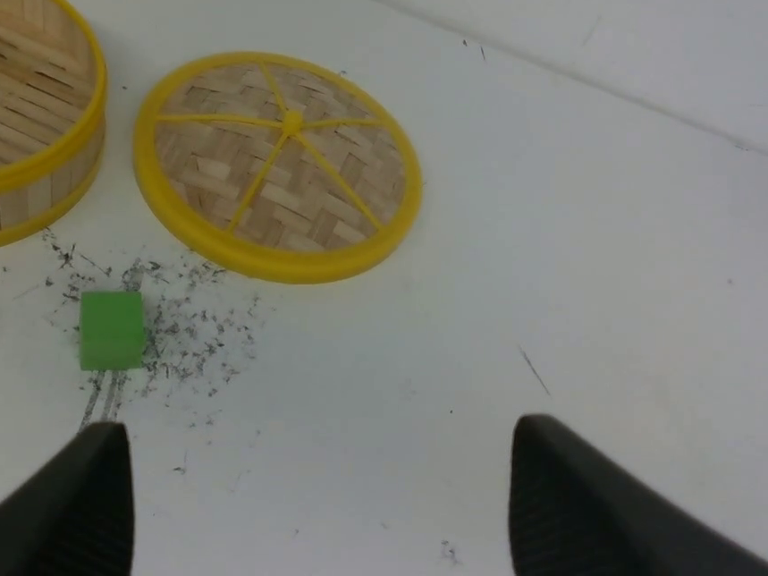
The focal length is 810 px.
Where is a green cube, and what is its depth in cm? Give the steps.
Location: (112, 319)
Edge pixels: (112, 292), (112, 369)
Size in pixels = 369 - 292 = 77 px
Real size: about 4.6 cm
Distance = focal length * real size / size in pixels = 810 * 4.6 / 77 = 48.4 cm
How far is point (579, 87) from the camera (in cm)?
77.5
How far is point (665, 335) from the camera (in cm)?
60.6
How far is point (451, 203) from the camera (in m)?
0.64
